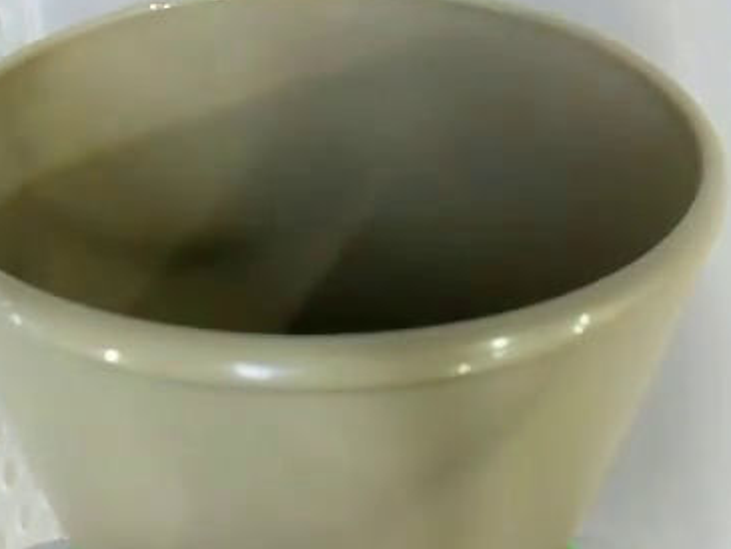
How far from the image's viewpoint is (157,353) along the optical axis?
5.0 cm

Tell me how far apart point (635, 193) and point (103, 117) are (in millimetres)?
76

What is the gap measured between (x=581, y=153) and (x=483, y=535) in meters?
0.056

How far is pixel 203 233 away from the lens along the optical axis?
4.74 inches

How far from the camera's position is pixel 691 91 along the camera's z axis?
7.09 inches

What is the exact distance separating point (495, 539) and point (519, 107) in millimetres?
63

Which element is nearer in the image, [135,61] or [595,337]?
[595,337]

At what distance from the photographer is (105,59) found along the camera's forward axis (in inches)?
3.88

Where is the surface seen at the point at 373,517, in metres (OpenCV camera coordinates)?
(0.001, 0.021, 0.060)

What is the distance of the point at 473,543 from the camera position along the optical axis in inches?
2.69

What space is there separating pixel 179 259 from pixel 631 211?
0.072 meters

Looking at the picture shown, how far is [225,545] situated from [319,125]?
0.073m

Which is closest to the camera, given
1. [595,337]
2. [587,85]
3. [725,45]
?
[595,337]

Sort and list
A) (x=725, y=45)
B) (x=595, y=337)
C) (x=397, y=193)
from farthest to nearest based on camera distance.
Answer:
1. (x=725, y=45)
2. (x=397, y=193)
3. (x=595, y=337)

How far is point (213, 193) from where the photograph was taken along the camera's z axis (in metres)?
0.118

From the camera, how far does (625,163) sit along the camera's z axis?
9.1 centimetres

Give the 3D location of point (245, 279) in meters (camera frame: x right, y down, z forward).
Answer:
(-0.021, 0.001, 0.127)

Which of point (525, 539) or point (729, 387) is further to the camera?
point (729, 387)

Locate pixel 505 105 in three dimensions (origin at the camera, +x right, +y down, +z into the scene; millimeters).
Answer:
(21, -25, 106)

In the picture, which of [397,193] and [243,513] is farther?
[397,193]

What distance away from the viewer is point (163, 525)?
0.064m

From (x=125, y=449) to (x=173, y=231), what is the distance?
2.55 inches

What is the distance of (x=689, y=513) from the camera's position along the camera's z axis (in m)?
0.195
